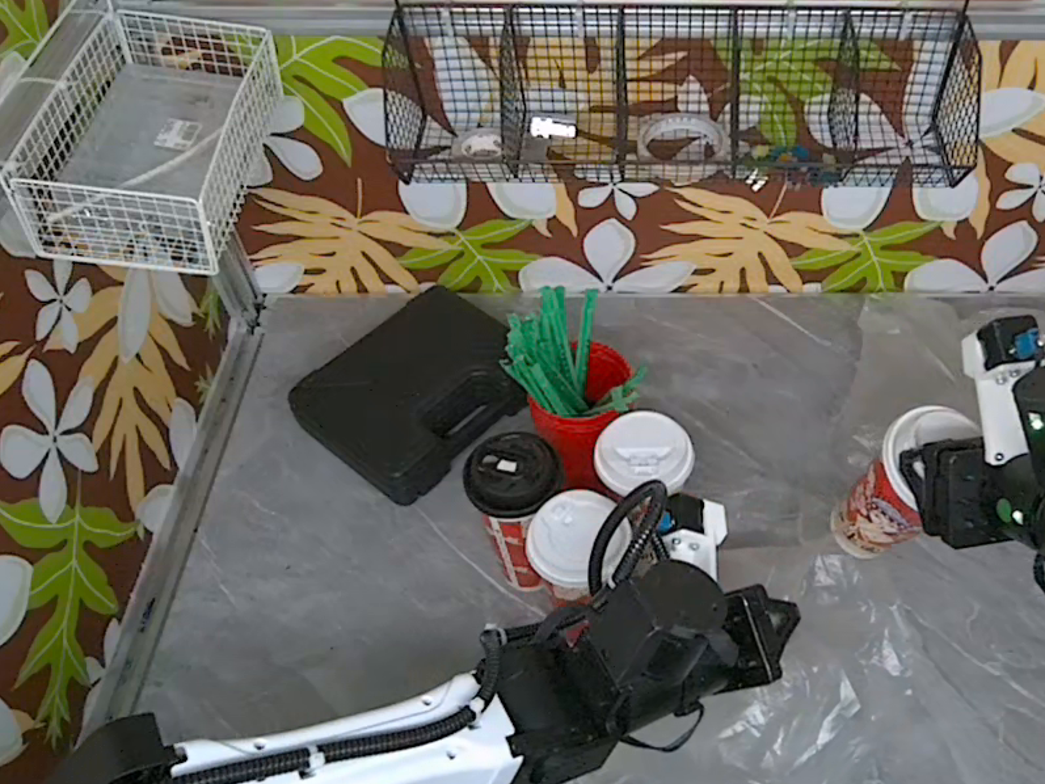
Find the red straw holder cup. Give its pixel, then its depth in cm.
(567, 442), 87.8 cm
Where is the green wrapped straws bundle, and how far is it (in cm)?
(550, 348), 96.2 cm
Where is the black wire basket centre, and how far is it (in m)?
(556, 76), 1.011 m
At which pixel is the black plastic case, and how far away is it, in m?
(411, 391), 1.073 m
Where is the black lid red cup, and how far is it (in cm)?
(509, 472), 84.9 cm
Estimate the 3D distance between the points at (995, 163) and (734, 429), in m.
0.432
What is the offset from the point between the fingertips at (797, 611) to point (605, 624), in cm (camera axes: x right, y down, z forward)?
-14.4, -3.2, -18.0
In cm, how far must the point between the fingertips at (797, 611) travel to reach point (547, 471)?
24.9
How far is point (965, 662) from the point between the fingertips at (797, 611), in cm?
26.5
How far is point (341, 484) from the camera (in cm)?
105.5
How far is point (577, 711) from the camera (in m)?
0.590
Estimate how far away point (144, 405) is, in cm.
103.6
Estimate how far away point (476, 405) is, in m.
1.087
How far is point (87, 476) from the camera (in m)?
0.930
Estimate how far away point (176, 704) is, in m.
0.895
